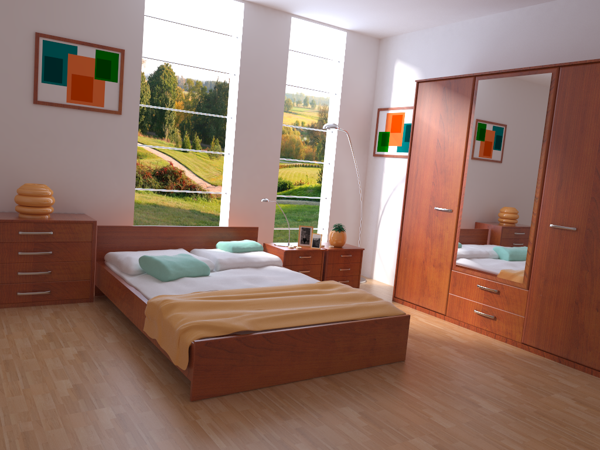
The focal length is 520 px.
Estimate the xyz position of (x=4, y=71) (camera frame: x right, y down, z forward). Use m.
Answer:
(-2.13, -1.11, 3.75)

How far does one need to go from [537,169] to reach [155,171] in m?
4.57

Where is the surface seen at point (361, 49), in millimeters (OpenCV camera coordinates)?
(648, -1858, 5503)

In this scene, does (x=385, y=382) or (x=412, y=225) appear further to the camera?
(x=412, y=225)

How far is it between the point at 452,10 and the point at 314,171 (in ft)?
10.8

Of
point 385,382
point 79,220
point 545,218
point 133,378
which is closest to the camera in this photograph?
point 133,378

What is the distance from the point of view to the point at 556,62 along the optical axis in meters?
3.99

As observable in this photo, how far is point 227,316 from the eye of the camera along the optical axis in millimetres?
2788

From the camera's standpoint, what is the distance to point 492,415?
2.61m

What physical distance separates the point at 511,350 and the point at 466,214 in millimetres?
1081

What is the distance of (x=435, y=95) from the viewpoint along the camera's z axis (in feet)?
14.4

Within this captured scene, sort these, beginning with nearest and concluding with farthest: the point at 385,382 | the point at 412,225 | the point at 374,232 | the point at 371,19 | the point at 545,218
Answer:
the point at 385,382
the point at 545,218
the point at 412,225
the point at 371,19
the point at 374,232

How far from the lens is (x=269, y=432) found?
7.37 feet

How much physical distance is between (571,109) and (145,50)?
485 centimetres

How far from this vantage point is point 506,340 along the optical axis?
381 cm

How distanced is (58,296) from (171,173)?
314cm

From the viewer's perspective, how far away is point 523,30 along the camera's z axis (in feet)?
13.9

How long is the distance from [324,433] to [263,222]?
3.04 m

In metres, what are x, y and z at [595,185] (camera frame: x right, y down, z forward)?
(1.88, -0.25, 3.30)

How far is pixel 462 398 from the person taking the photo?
2.78 meters

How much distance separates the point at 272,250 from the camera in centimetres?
464

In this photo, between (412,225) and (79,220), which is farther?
(412,225)
